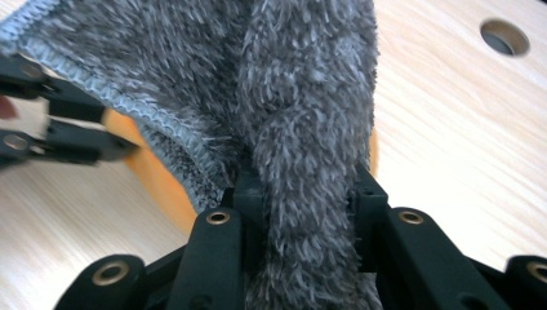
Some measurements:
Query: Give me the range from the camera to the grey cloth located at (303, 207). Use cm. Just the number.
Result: 7.3
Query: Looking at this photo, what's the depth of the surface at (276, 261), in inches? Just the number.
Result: 2.9
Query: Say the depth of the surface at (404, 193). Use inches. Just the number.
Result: 7.9
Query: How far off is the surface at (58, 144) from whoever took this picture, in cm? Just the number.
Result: 11.8
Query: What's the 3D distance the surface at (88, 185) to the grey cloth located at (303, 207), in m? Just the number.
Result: 0.166
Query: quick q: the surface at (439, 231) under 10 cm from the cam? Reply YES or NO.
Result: YES
